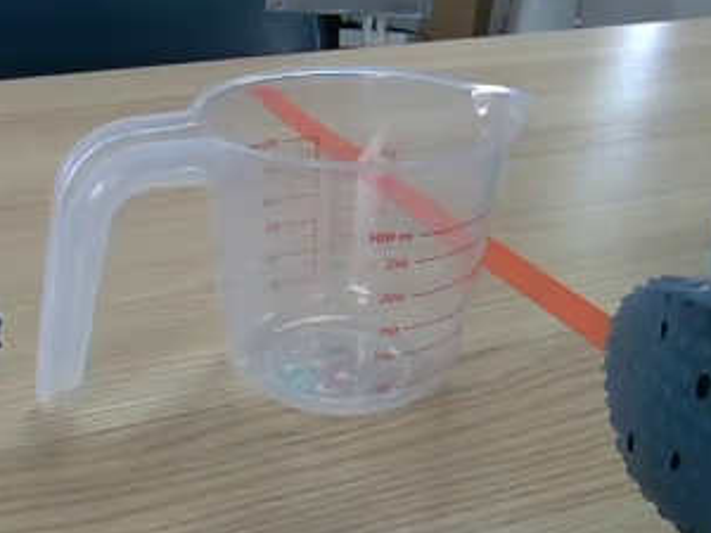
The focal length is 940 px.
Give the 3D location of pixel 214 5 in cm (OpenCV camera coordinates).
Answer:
(-11.1, -20.3, 73.4)

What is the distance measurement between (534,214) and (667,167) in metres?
0.116

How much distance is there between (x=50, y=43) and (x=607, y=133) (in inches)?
15.69

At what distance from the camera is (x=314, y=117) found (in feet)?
0.982

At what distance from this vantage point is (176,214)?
16.69 inches

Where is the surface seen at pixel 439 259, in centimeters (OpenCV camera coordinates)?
(2.3, -0.2, 27.1)

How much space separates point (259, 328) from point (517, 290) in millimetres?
135

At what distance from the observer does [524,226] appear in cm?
44.1

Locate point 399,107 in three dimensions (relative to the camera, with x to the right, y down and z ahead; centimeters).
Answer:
(1.3, -5.0, 30.2)

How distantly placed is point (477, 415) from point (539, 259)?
0.416ft

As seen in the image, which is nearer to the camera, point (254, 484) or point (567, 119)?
point (254, 484)

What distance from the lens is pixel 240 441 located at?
275 millimetres

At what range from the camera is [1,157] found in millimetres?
476

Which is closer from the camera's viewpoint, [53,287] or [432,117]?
[53,287]

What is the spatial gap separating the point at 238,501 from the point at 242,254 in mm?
71

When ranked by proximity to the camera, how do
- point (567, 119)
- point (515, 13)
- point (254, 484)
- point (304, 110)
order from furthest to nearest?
point (515, 13) > point (567, 119) > point (304, 110) > point (254, 484)

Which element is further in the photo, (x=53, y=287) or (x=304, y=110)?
(x=304, y=110)

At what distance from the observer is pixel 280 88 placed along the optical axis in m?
0.296

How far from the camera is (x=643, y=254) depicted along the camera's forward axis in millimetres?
423

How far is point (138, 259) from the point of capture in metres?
0.380

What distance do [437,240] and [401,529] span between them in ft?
0.261

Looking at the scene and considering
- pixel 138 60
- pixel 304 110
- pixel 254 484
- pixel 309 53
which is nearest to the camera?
pixel 254 484

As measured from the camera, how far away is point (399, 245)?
260 millimetres
